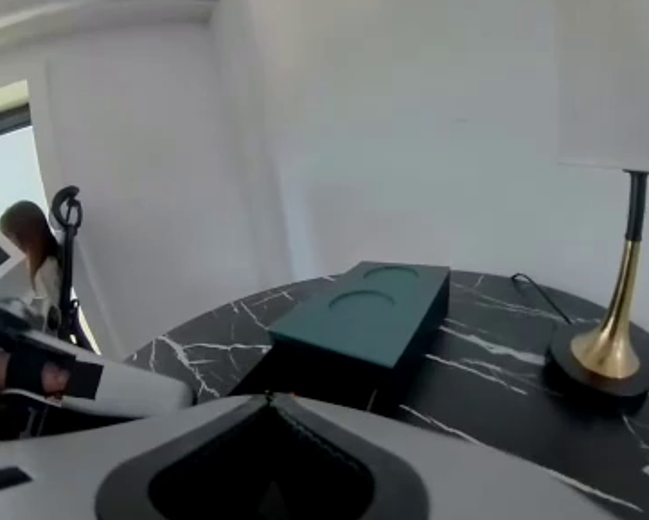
<question>How do pixel (486, 96) and the container at (362, 313) compare, which is closer to the camera? Return JSON.</question>
<answer>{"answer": "container at (362, 313)"}</answer>
<question>How far is pixel (133, 175) from where the picture was taken? Measure in cm. Return JSON.</question>
<answer>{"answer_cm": 115.5}</answer>
<question>Say how far pixel (133, 175) is from the container at (362, 313). Measure in cm. Return JSON.</question>
<answer>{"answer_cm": 141.4}</answer>
<question>Depth estimate for pixel (171, 24), please. Measure in cm. Return JSON.</question>
<answer>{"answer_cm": 109.5}</answer>
<question>what is distance of pixel (222, 153) to the camera
Measure in cm. Return JSON.</question>
<answer>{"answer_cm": 140.6}</answer>
<question>Depth to pixel (146, 290), please. Measure in cm. Return JSON.</question>
<answer>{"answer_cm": 128.8}</answer>
<question>Along the viewing direction, how far away is pixel (444, 418)? Measure in cm. Return JSON.</question>
<answer>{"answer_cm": 23.3}</answer>
